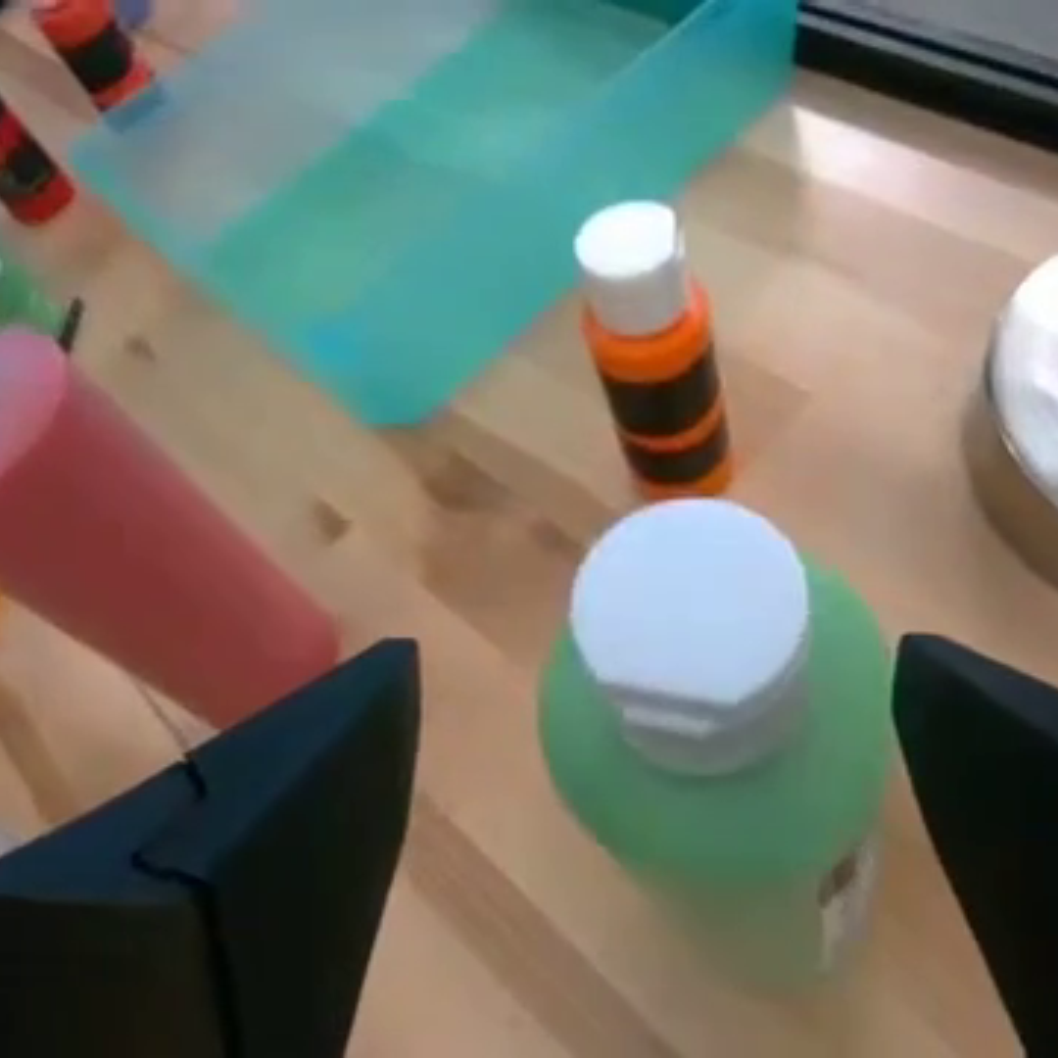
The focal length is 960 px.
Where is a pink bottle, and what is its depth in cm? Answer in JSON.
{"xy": [4, 465], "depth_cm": 18.6}
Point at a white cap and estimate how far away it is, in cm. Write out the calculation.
Location: (692, 603)
Edge pixels: (690, 501), (690, 771)
Size in pixels = 771 - 501 = 270 px
True size ≈ 3.2 cm
Distance from the camera = focal length × true size / size in pixels = 960 × 3.2 / 270 = 11.4 cm
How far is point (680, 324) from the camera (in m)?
0.239
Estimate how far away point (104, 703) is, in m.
0.314
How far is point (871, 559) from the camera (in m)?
0.283
